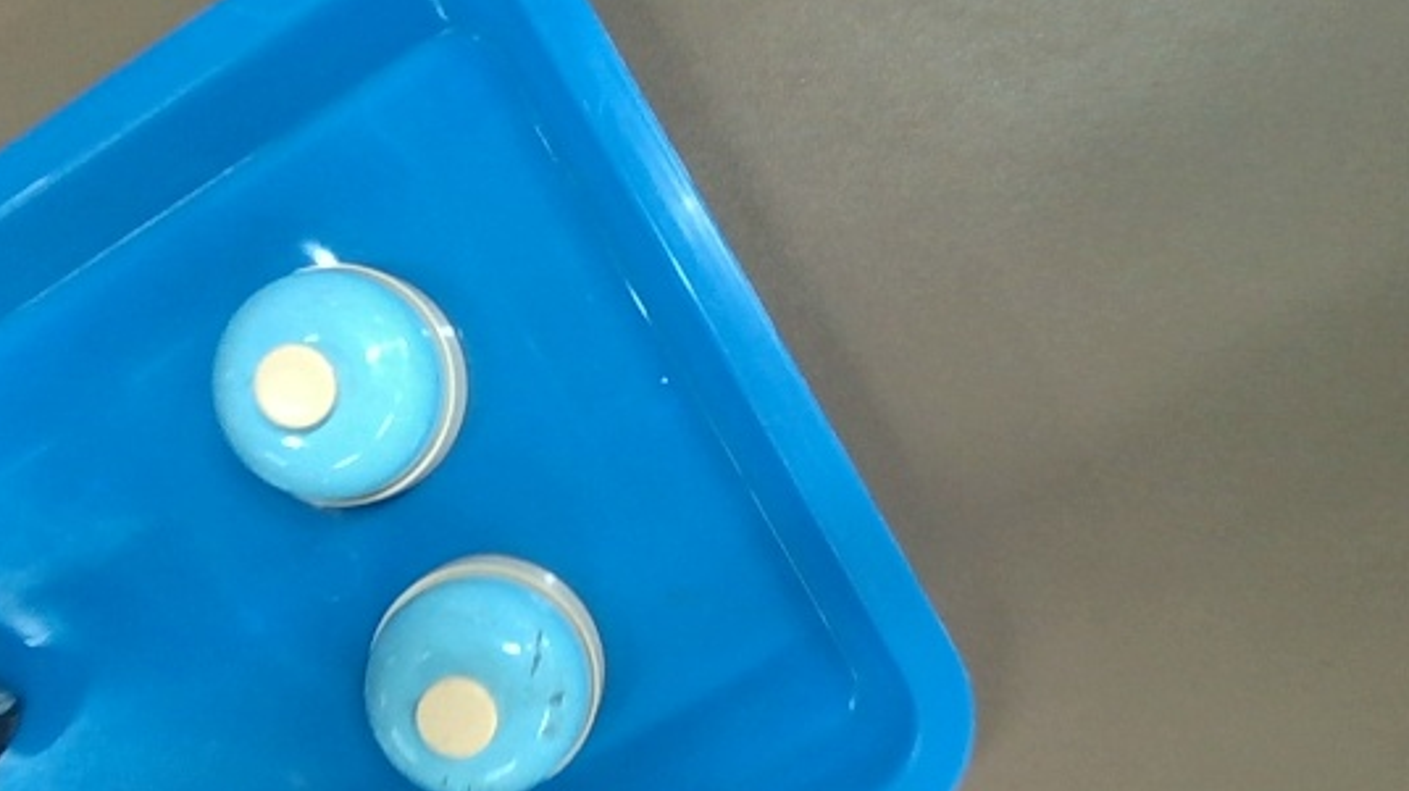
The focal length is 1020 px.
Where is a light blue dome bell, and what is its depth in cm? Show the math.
Pixel: (337, 374)
Edges: (214, 386), (463, 386)
Size in pixels = 463 - 214 = 249 px
True size ≈ 6.2 cm
Distance from the camera = focal length * true size / size in pixels = 1020 * 6.2 / 249 = 25.4 cm
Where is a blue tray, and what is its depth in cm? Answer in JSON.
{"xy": [11, 484], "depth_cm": 29.2}
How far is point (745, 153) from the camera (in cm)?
27.0
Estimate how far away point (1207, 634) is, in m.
0.277
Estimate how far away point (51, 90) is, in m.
0.281
